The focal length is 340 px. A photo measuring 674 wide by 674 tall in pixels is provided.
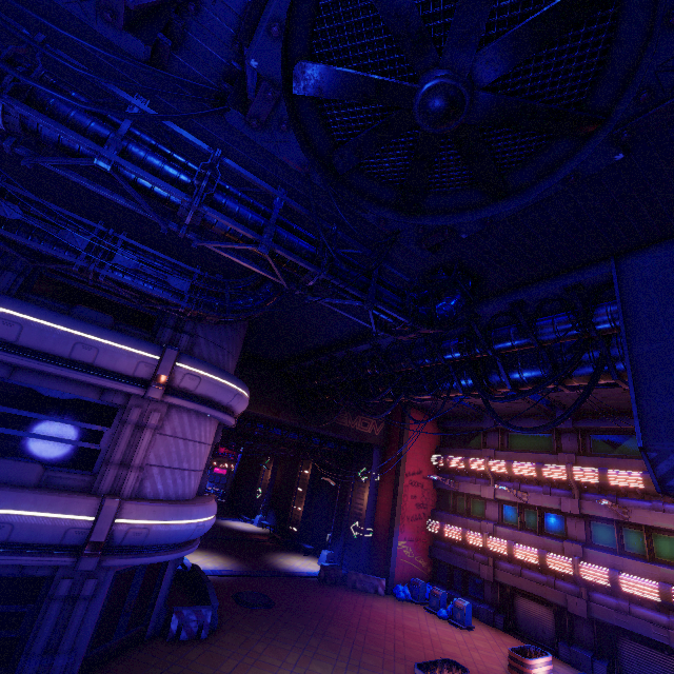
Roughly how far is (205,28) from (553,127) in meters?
5.64

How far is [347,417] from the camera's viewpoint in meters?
25.5

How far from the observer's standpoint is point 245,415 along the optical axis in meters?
23.9

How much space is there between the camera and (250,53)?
180 inches

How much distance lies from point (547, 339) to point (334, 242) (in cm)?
755

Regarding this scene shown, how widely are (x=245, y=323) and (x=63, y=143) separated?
1086 cm

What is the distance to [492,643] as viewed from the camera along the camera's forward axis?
688 inches

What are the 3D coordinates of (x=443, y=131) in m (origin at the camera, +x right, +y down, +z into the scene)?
(1.62, -3.12, 5.11)

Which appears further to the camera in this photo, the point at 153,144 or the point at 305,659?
the point at 305,659

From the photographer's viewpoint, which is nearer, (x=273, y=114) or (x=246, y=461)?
(x=273, y=114)

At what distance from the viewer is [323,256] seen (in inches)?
268

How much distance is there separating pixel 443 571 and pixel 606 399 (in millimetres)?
16401

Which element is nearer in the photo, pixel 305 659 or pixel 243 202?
pixel 243 202

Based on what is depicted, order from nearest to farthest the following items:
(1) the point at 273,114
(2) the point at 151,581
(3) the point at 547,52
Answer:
(3) the point at 547,52, (1) the point at 273,114, (2) the point at 151,581

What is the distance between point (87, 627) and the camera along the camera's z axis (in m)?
9.49

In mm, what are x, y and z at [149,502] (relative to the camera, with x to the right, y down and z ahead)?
(-5757, 5080, 10320)

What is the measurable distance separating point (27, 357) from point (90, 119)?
768cm

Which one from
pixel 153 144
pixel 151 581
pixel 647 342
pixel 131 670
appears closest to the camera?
pixel 153 144

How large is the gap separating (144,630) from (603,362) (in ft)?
57.0

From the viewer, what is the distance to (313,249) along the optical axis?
6.80 metres

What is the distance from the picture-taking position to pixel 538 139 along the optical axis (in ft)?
18.1

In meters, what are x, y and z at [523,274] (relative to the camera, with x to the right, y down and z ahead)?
(5.33, -1.79, 9.62)

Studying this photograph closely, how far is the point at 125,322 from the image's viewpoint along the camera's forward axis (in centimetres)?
1173
